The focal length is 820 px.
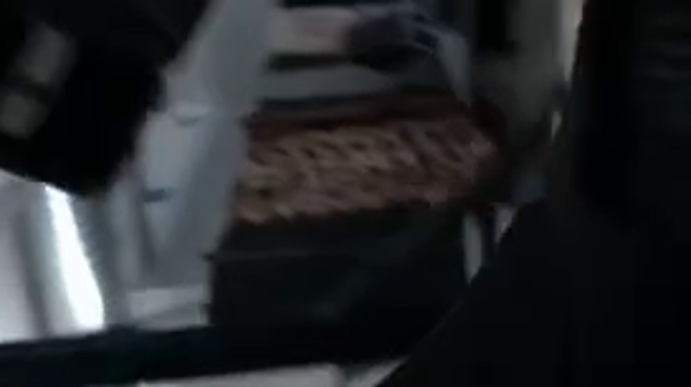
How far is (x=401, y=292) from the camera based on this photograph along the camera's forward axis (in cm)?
64.5

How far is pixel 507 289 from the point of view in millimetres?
78

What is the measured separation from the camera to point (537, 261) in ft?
0.273

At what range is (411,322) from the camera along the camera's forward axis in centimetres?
63.8

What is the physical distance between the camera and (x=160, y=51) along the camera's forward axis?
25.0 cm

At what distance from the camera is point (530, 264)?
3.26 inches

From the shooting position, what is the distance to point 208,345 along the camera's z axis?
2.080 feet

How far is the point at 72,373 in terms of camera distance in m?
0.652
